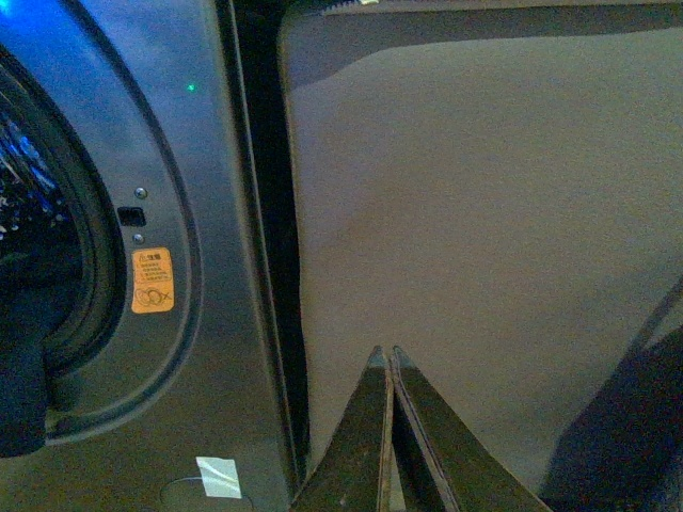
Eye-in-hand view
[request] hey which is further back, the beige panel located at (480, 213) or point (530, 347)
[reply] Point (530, 347).
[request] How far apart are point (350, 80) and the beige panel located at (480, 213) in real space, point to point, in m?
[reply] 0.13 meters.
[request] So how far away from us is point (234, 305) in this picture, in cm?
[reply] 35 centimeters.
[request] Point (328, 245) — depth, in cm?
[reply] 34 centimeters.
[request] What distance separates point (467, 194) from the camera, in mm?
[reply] 305 millimeters.
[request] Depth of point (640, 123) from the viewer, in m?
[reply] 0.27 meters.
